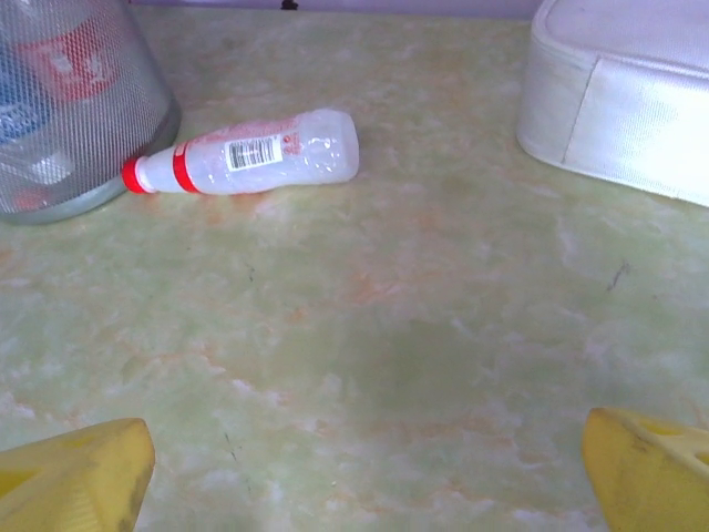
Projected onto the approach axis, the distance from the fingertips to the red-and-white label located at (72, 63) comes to 29 cm.
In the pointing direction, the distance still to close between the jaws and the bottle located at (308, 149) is 25 cm.
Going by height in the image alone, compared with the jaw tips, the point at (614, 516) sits lower.
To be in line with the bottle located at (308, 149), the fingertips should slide 4 cm to the left.
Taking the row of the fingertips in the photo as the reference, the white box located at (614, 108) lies above it.
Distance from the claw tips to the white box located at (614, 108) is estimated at 28 cm.
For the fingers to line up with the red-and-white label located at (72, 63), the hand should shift 22 cm to the left.
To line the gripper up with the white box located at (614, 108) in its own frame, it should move 16 cm to the right and 5 cm up.
